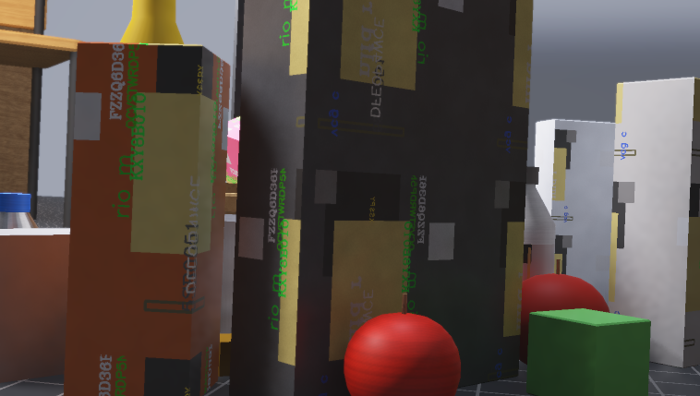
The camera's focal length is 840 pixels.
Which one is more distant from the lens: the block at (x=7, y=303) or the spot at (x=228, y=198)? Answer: the spot at (x=228, y=198)
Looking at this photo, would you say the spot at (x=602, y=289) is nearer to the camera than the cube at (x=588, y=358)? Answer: no
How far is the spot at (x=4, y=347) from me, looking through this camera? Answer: 48.0 centimeters
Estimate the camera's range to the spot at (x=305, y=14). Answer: 42.9 centimeters
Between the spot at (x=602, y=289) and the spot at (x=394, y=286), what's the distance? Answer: 34.9 centimeters
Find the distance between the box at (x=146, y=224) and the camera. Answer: 43.8 centimeters
